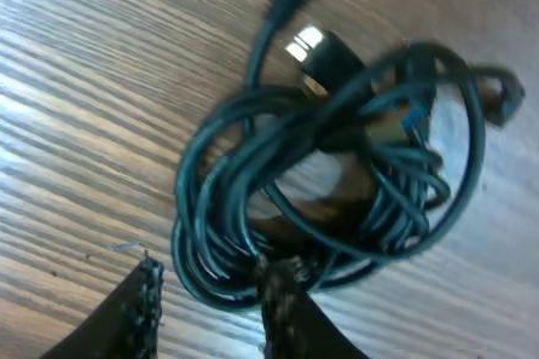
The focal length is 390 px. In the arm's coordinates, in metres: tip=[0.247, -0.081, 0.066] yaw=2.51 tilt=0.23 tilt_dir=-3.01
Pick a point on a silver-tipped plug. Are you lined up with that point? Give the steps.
Silver-tipped plug: pixel (309, 42)
Going straight down, the gripper lands at: (184, 171)
Error right in the picture ≈ 0.053 m
Error up in the picture ≈ 0.053 m
Picture right, in the arm's axes = (cos(yaw), sin(yaw)) = (cos(2.51), sin(2.51)) = (-0.807, 0.590)
Picture up, in the arm's axes = (-sin(yaw), cos(yaw)) = (-0.590, -0.807)
Move = error right × picture right + error up × picture up = 0.053 × (-0.807, 0.590) + 0.053 × (-0.590, -0.807) = (-0.074, -0.012) m
Goal = tip + move = (0.247, -0.081) + (-0.074, -0.012) = (0.173, -0.093) m
Length of the move = √((-0.074)² + (-0.012)²) = 0.075 m
Lined up (within 0.02 m)? 0.075 ≥ 0.02, so no
